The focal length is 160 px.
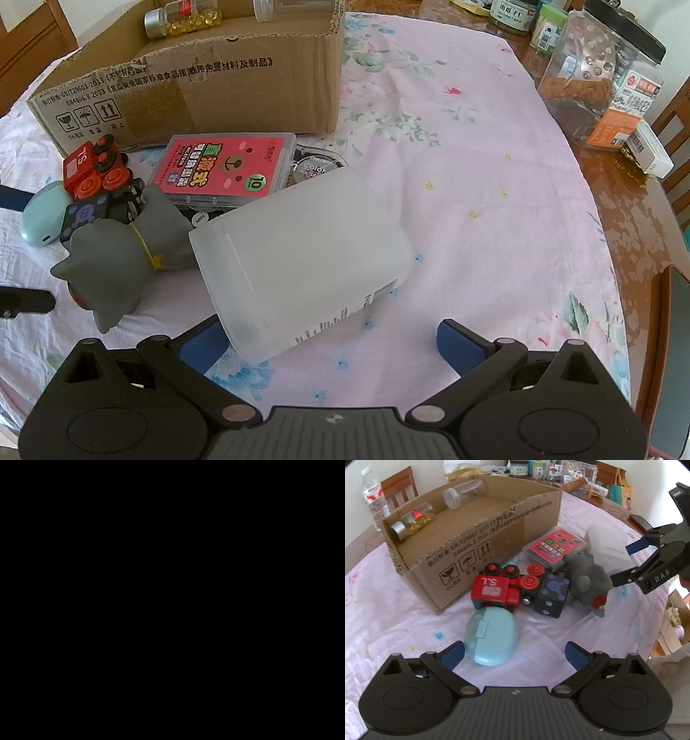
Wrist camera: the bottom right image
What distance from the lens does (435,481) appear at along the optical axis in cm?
86.5

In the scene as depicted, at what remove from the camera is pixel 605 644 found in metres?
0.154

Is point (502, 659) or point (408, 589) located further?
point (408, 589)

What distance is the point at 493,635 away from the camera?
0.136m

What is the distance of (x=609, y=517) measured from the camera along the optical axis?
0.315 m

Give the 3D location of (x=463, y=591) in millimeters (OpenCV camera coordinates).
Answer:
(-61, -16, 179)

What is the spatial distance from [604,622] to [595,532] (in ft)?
0.450

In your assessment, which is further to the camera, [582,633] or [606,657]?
[582,633]

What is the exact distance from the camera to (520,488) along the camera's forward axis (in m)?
0.247

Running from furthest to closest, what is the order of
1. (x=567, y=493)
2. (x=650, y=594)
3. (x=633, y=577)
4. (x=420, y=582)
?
(x=567, y=493) → (x=650, y=594) → (x=633, y=577) → (x=420, y=582)

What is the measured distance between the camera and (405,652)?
0.475 ft

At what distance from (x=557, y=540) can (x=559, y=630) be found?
12.9cm

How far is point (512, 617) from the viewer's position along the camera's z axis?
0.152 meters

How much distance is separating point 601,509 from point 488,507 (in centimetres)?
30.0

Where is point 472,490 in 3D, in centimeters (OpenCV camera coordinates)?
(-9.7, -25.7, 28.5)

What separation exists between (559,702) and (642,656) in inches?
6.40

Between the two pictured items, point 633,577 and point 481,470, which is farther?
point 481,470

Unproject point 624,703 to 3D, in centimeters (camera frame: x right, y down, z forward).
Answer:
(4.2, 3.8, 4.2)

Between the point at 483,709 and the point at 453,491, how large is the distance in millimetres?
363

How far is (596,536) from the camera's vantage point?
0.197 m

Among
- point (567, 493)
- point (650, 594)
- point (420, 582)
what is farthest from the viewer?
point (567, 493)

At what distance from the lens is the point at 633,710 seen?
0.122ft

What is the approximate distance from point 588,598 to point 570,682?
0.106m
